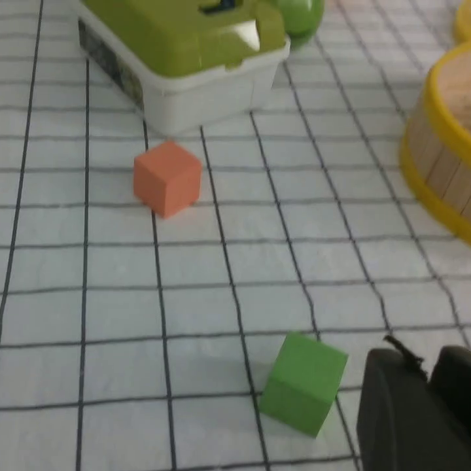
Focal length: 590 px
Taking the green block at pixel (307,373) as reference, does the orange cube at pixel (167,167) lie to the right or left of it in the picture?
left
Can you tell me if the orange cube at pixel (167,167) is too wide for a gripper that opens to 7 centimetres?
No.
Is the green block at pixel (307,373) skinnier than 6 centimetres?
Yes.
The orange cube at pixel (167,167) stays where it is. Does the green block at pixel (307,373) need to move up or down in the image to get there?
up
